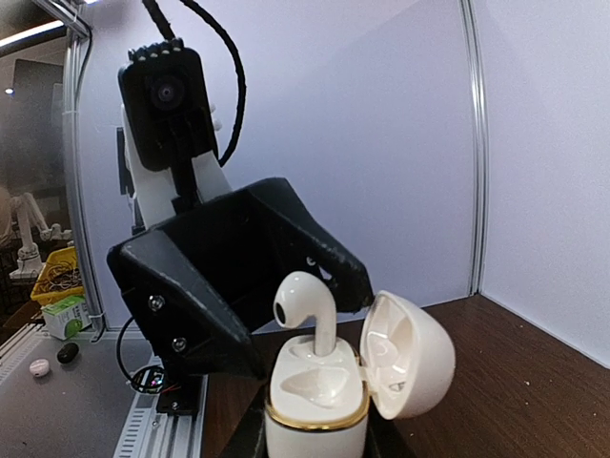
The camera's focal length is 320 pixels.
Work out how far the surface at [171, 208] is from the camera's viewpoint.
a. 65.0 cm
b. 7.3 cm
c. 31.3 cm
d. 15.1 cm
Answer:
d
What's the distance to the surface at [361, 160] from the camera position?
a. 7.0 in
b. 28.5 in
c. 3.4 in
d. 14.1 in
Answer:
b
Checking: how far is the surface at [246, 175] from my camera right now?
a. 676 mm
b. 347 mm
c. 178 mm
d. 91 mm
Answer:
a
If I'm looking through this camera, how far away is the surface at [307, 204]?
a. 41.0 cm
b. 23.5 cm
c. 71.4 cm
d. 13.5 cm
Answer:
c
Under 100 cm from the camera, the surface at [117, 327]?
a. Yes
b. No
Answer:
a
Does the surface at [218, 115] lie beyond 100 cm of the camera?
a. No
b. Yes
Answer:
a
